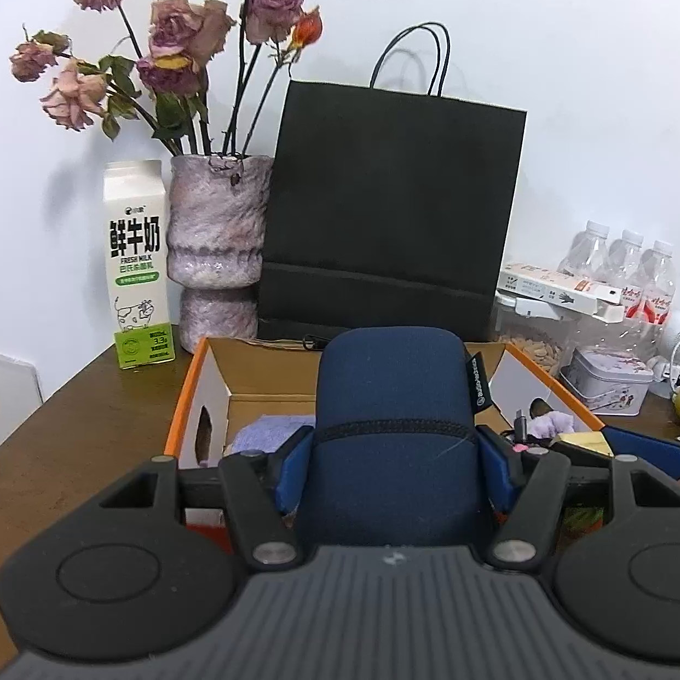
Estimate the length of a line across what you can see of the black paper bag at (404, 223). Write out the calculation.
Real span ≈ 25.0 cm
Endpoints: (267, 207), (505, 235)
Apparent span = √((505 - 267)² + (235 - 207)²) = 240 px
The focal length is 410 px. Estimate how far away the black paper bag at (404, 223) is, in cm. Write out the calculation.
Depth = focal length × real span / apparent span = 410 × 25.0 / 240 = 42.7 cm
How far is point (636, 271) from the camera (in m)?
0.526
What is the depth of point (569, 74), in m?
0.435
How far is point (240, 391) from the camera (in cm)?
39.1
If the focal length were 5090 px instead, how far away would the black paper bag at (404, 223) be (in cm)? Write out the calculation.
Depth = focal length × real span / apparent span = 5090 × 25.0 / 240 = 530.2 cm
